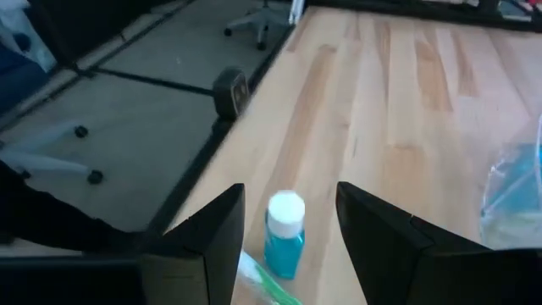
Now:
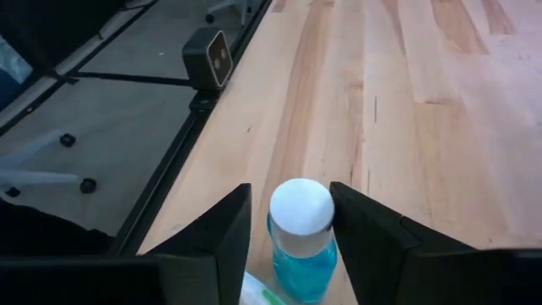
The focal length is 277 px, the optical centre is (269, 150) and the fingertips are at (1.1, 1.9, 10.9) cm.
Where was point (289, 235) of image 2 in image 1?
[278, 222]
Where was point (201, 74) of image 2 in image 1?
[225, 104]
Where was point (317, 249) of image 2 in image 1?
[293, 232]
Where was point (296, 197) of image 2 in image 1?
[285, 205]
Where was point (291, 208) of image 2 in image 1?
[282, 209]
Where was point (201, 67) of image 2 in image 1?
[226, 99]
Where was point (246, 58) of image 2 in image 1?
[259, 91]
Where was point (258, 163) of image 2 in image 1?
[260, 178]
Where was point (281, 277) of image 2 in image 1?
[269, 255]
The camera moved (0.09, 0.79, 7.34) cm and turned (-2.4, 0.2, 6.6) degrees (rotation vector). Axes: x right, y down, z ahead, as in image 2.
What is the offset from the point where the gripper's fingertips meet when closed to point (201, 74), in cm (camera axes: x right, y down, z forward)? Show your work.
Same point in image 1: (225, 104)
Lens distortion: small
Corrected for the turn = (225, 104) rotated by (2.4, -0.2, -6.6) degrees = (218, 97)
Parallax in y = 97 - 74 = 23 px
Pixels from centre = 97 - 150 = -53 px
Depth = (focal length * move down - pixels from centre * move ahead) / parallax = (277 * 0.79 - (-53) * 7.34) / 23 = (218.83 - (-389.02)) / 23 = 607.85 / 23 = 26.4 cm
Right of the camera = (x - centre x) * depth / focal length = (201 - 269) * 26.4 / 277 = -6.5 cm
Down from the camera = (y - centre y) * depth / focal length = (74 - 150) * 26.4 / 277 = -7.2 cm
From the fingertips = (right, down, depth) - fingertips = (-6.5, -7.2, 26.4) - (1.1, 1.9, 10.9) = (-7.6, -9.1, 15.5) cm
Between the fingers? no
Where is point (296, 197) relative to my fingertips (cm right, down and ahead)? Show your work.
Same point in image 1: (285, 205)
Lens distortion: small
Corrected for the turn = (285, 205) rotated by (2.4, -0.2, -6.6) degrees = (289, 191)
Parallax in x = 289 - 296 = -7 px, too small to triangulate
Depth: about 9.6 cm
Right of the camera = (x - centre x) * depth / focal length = (296 - 269) * 9.6 / 277 = 0.9 cm
Down from the camera = (y - centre y) * depth / focal length = (197 - 150) * 9.6 / 277 = 1.6 cm
From the fingertips = (right, down, depth) - fingertips = (0.9, 1.6, 9.6) - (1.1, 1.9, 10.9) = (-0.2, -0.3, -1.3) cm
Between the fingers? yes
